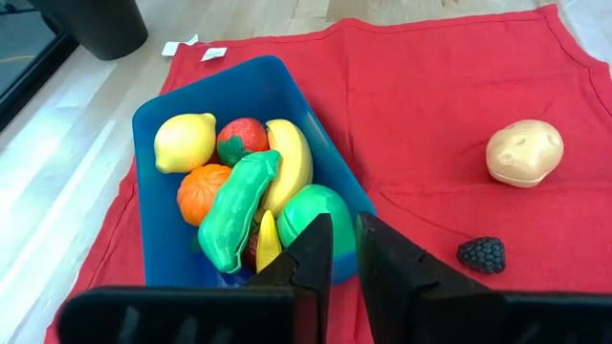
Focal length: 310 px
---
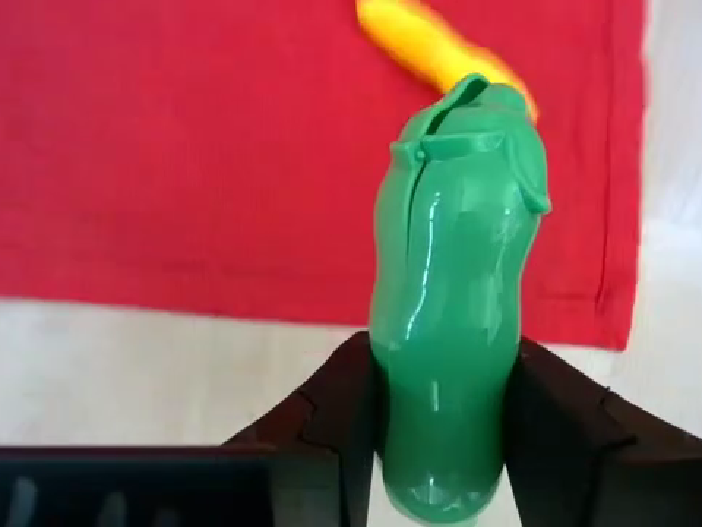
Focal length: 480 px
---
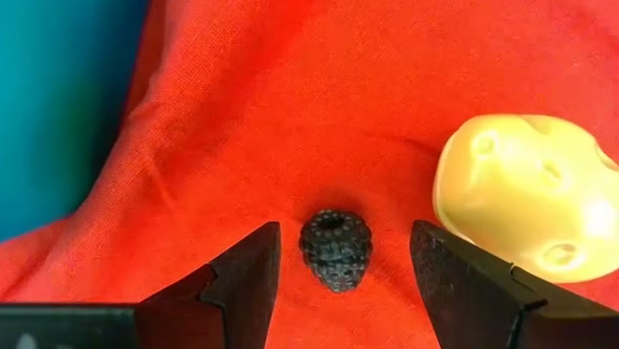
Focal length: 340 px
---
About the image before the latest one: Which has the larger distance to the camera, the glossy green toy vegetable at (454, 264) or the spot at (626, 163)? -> the spot at (626, 163)
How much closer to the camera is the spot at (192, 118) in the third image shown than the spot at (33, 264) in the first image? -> 140 millimeters
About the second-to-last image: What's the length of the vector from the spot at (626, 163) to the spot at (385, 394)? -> 132 millimeters
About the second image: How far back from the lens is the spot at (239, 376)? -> 147 millimeters
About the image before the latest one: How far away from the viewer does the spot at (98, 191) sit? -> 142 millimeters
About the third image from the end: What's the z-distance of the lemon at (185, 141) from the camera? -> 234 millimeters
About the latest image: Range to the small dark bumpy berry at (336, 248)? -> 112 millimeters
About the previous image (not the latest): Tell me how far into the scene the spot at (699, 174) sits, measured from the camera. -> 166 millimeters
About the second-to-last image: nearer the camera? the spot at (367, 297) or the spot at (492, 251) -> the spot at (492, 251)
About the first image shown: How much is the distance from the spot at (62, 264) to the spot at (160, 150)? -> 134 millimeters
